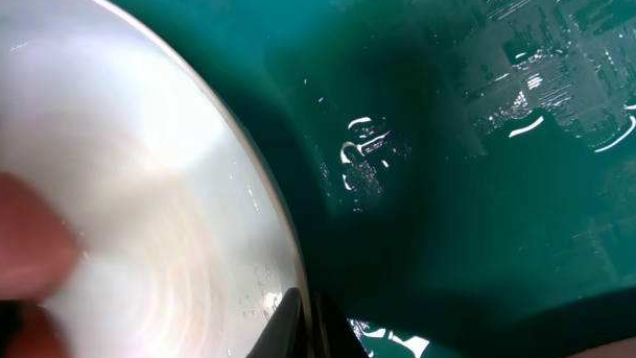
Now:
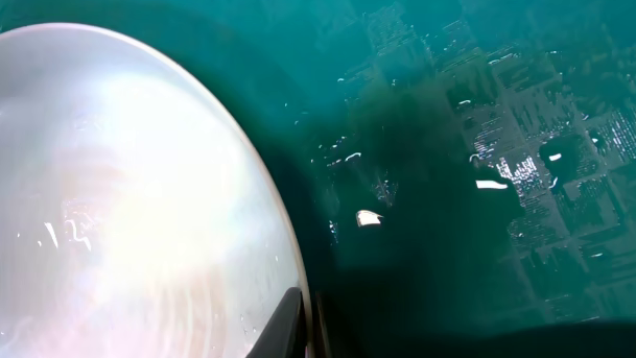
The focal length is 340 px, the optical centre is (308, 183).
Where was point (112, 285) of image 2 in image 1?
[143, 289]
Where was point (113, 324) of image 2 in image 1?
[152, 325]
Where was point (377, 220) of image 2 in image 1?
moved
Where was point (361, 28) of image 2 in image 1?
out of view
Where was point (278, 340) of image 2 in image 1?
on the gripper
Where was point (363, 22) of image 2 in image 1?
out of view
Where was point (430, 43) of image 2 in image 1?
out of view
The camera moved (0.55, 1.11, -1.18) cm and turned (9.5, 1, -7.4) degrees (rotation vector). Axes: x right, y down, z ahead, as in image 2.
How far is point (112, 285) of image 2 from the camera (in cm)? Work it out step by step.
Same point in image 1: (143, 289)
Lens distortion: small
With the camera's turn undone = (143, 289) rotated by (-9.5, -1, 7.4) degrees = (108, 331)
Shift in y = 331 - 285 = 46 px
Pixels from centre = 331 - 183 = 148 px
Depth = (focal length * move down - pixels from centre * move ahead) / shift = (340 * 1.11 - 148 * (-1.18)) / 46 = (377.4 - (-174.64)) / 46 = 552.04 / 46 = 12.0 cm
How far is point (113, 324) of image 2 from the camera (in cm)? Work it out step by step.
Same point in image 1: (152, 325)
Lens distortion: small
With the camera's turn undone = (152, 325) rotated by (-9.5, -1, 7.4) degrees = (109, 374)
Shift in y = 374 - 324 = 50 px
Pixels from centre = 374 - 183 = 191 px
Depth = (focal length * move down - pixels from centre * move ahead) / shift = (340 * 1.11 - 191 * (-1.18)) / 50 = (377.4 - (-225.38)) / 50 = 602.78 / 50 = 12.1 cm
